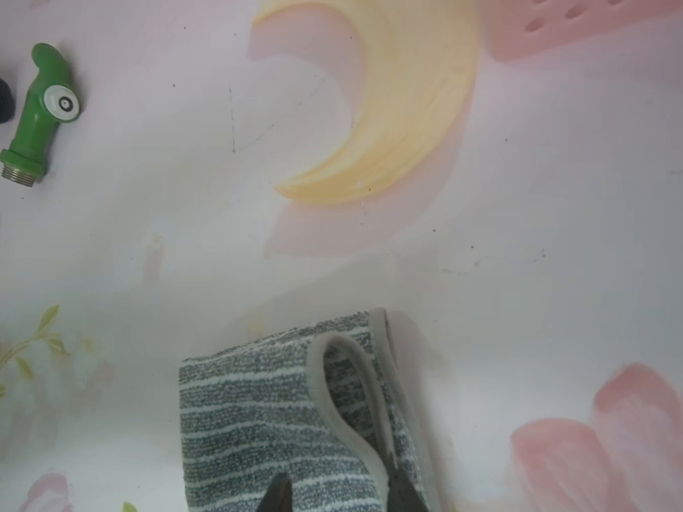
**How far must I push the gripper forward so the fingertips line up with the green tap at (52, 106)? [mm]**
~244 mm

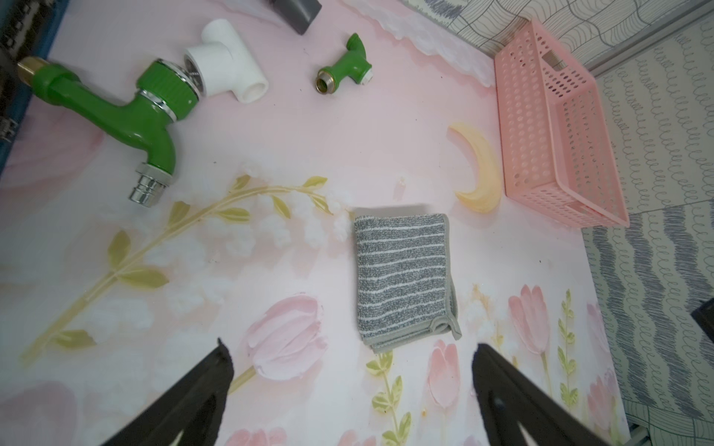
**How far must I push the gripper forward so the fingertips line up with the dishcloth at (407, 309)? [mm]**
~147 mm

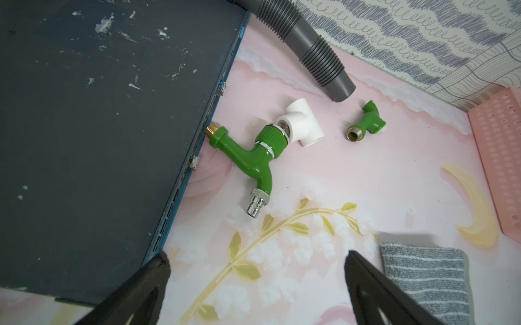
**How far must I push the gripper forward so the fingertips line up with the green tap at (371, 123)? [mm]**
~250 mm

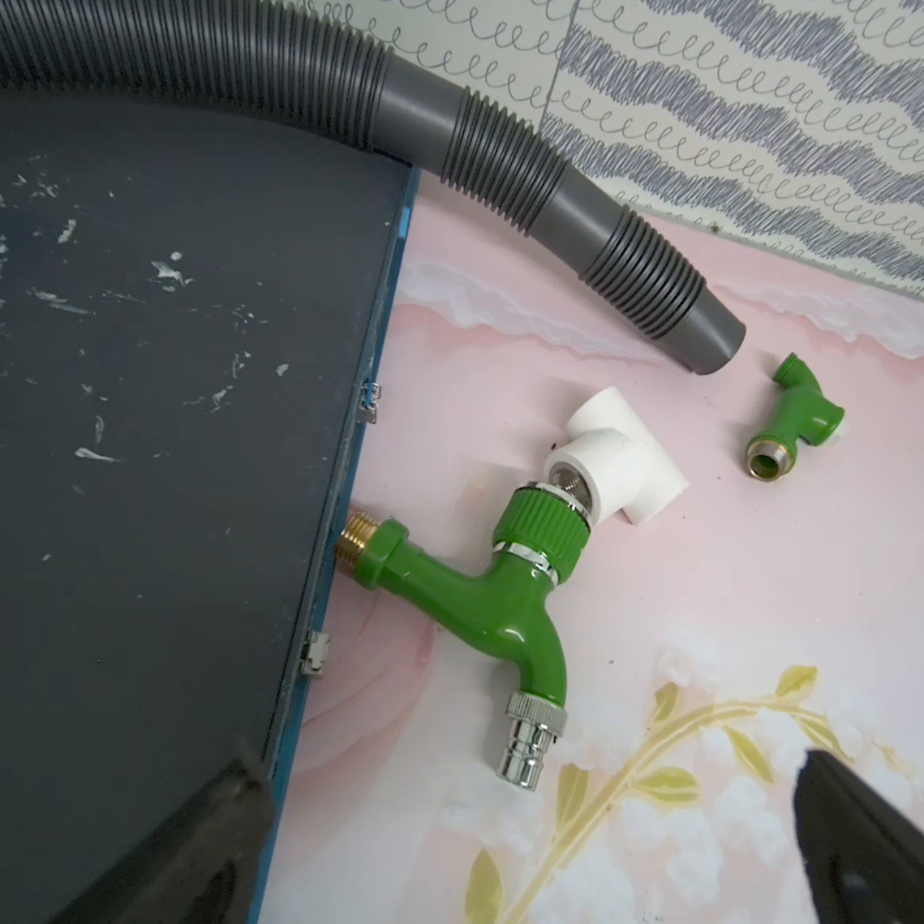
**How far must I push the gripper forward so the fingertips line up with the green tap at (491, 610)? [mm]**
~108 mm

